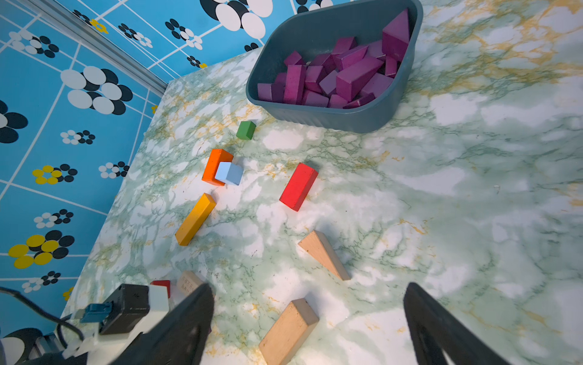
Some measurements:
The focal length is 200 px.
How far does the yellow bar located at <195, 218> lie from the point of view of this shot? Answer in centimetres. 35.6 cm.
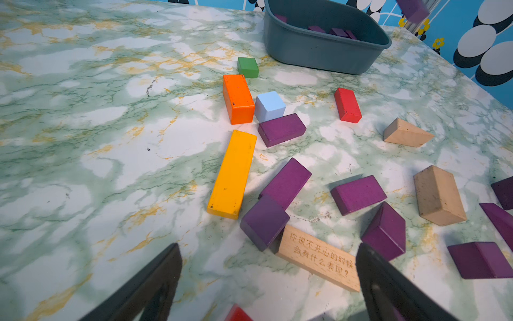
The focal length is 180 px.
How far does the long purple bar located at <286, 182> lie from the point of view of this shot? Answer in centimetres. 19.5 cm.
